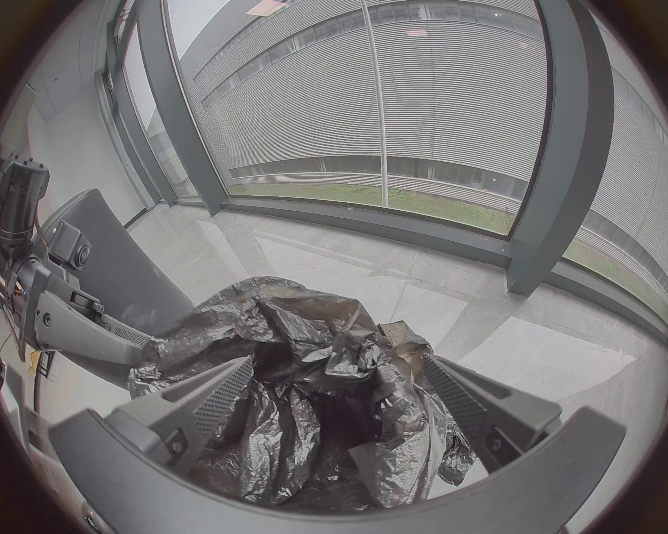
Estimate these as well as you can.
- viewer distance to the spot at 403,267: 45.9 centimeters
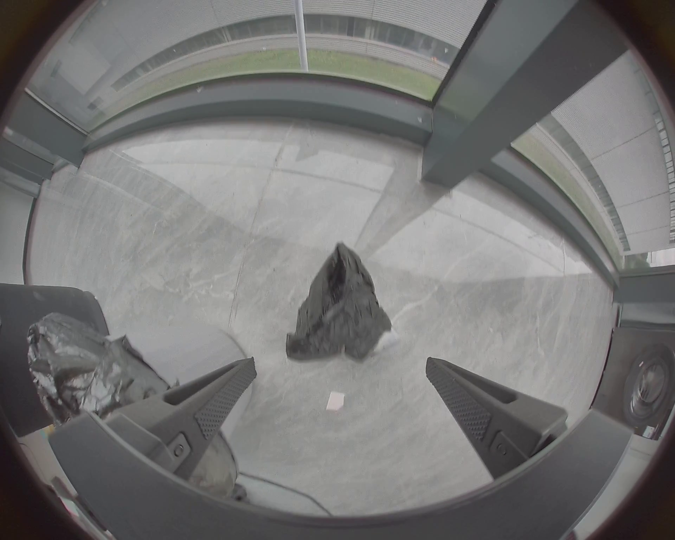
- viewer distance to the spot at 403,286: 28.3 centimeters
